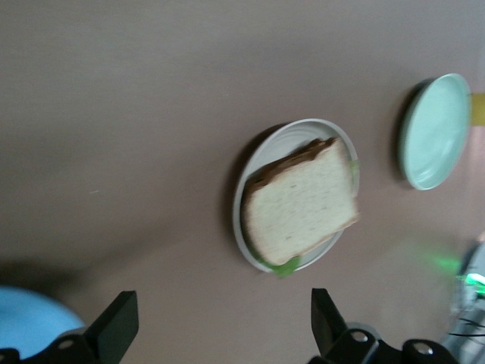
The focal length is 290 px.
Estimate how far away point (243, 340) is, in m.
0.411
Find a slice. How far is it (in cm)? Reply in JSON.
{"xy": [298, 200], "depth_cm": 36.2}
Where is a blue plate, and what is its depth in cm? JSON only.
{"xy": [436, 119], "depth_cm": 52.5}
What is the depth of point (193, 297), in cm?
34.7
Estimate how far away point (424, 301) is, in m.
0.727
